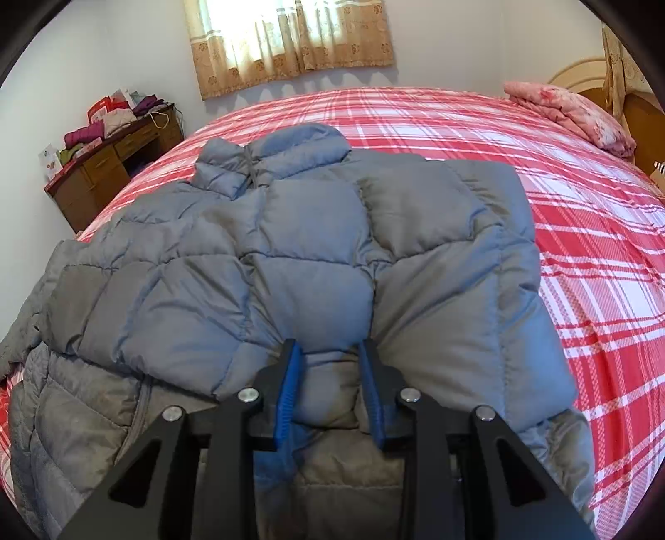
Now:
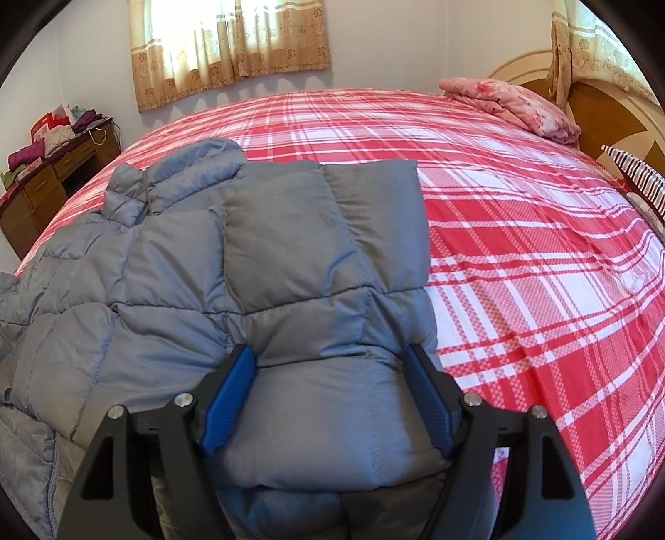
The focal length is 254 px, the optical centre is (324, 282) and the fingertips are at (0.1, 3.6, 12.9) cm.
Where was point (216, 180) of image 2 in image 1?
[325, 161]
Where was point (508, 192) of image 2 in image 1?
[579, 202]
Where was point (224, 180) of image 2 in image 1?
[333, 162]
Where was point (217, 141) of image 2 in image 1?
[320, 126]
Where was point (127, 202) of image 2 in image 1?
[225, 174]
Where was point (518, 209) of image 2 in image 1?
[588, 218]
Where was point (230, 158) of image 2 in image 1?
[335, 143]
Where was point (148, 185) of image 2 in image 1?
[252, 159]
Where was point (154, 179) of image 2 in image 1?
[259, 154]
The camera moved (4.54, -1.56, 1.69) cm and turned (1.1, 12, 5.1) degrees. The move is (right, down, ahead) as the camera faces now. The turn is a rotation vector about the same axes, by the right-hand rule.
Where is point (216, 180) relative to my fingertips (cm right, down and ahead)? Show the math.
Match in image 1: (325, 161)
Lens distortion: too large to triangulate
Depth by eye ≈ 21.4 cm
Right of the camera ≈ -10.4 cm
Down from the camera ≈ -9.8 cm
Offset = (right, down, depth) − fingertips = (-10.4, -9.8, 21.4) − (0.1, 3.6, 12.9) = (-10.5, -13.4, 8.5) cm
Between the fingers? no
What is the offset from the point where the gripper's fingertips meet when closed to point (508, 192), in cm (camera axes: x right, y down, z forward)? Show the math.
Match in image 1: (579, 202)
Lens distortion: too large to triangulate
Depth by eye ≈ 21.2 cm
Right of the camera ≈ 20.2 cm
Down from the camera ≈ -10.0 cm
Offset = (right, down, depth) − fingertips = (20.2, -10.0, 21.2) − (0.1, 3.6, 12.9) = (20.1, -13.6, 8.3) cm
Between the fingers? no
